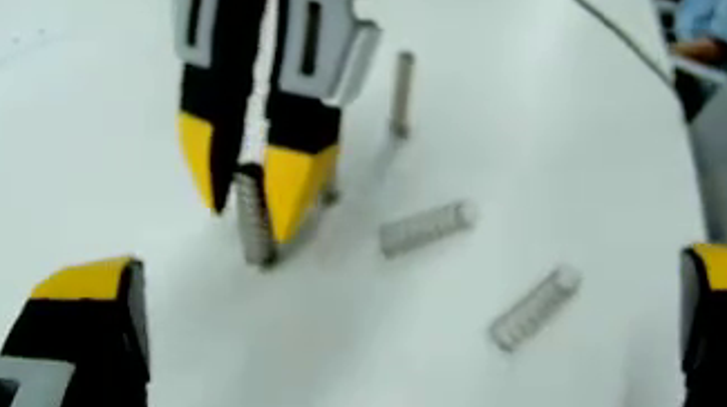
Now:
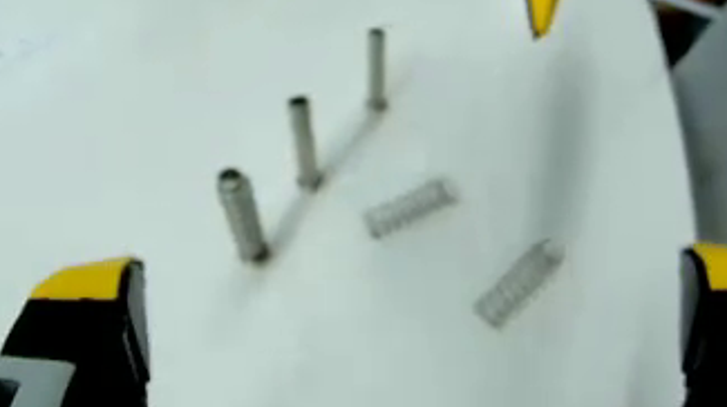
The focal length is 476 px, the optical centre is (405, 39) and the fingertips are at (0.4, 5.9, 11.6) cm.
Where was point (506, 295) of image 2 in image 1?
[520, 322]
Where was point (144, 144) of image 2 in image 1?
[156, 140]
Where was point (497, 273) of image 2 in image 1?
[511, 300]
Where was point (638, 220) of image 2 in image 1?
[650, 254]
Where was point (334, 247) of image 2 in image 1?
[347, 260]
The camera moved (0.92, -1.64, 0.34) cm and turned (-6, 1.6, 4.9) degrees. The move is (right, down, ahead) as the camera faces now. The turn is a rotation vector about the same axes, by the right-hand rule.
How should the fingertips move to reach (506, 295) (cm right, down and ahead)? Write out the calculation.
Same point in image 1: (520, 322)
Lens distortion: too large to triangulate
Depth ≈ 19.6 cm
Right of the camera ≈ 4.8 cm
Down from the camera ≈ 12.0 cm
Offset = (right, down, depth) - fingertips = (4.8, 12.0, 19.6) - (0.4, 5.9, 11.6) = (4.4, 6.1, 8.0) cm
Between the fingers? no
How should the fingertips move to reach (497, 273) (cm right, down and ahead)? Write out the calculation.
Same point in image 1: (511, 300)
Lens distortion: too large to triangulate
Depth ≈ 20.8 cm
Right of the camera ≈ 4.5 cm
Down from the camera ≈ 11.4 cm
Offset = (right, down, depth) - fingertips = (4.5, 11.4, 20.8) - (0.4, 5.9, 11.6) = (4.1, 5.5, 9.2) cm
Between the fingers? no
